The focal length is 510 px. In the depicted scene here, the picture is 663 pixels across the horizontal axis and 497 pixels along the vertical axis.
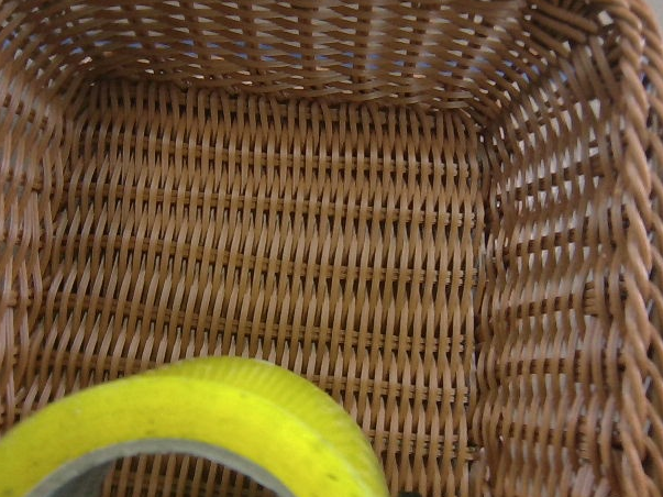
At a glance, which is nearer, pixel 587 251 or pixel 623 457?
pixel 623 457

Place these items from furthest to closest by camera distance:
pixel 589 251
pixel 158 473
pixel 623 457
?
pixel 158 473 > pixel 589 251 > pixel 623 457

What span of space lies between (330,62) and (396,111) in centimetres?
3.8

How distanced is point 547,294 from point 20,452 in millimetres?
165

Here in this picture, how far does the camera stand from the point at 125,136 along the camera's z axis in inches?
8.58

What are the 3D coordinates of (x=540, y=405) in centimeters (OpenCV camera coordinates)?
(7.1, 5.4, 17.5)

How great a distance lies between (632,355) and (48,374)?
0.678 feet

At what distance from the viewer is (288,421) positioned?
0.365ft

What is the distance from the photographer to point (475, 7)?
0.590ft

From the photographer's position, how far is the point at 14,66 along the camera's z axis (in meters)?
0.188

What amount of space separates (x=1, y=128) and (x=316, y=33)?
12.2 cm

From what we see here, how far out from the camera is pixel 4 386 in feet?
0.633

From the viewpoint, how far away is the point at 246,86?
0.221 meters

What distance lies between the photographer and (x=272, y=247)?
21.1 cm

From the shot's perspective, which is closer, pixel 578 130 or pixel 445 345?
pixel 578 130

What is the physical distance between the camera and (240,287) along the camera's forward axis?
0.208m

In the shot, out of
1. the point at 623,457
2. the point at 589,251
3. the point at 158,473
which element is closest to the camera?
the point at 623,457

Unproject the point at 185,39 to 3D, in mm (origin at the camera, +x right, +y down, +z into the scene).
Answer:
(-58, -83, 203)

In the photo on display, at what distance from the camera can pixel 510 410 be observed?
0.186 meters

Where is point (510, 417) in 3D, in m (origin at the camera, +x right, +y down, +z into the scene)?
(0.065, 0.061, 0.185)

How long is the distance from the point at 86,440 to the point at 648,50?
19.6 centimetres

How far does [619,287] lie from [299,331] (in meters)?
0.115

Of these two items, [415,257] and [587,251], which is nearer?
[587,251]
